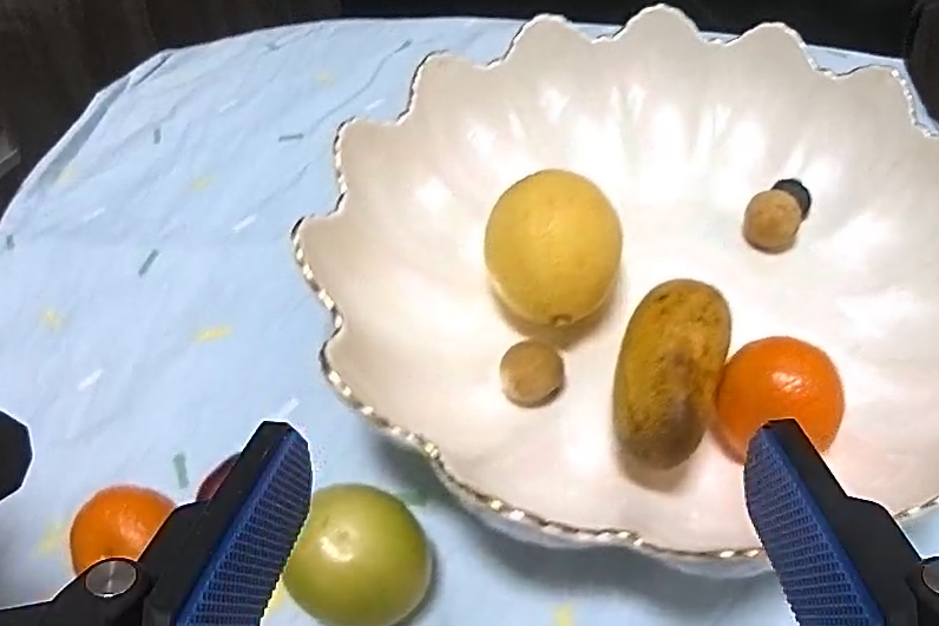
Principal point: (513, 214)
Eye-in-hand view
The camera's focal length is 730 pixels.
quick one: x, y, z of the lemon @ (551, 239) from the camera in millimetres? axes x right, y down, z forward. (9, 1, 260)
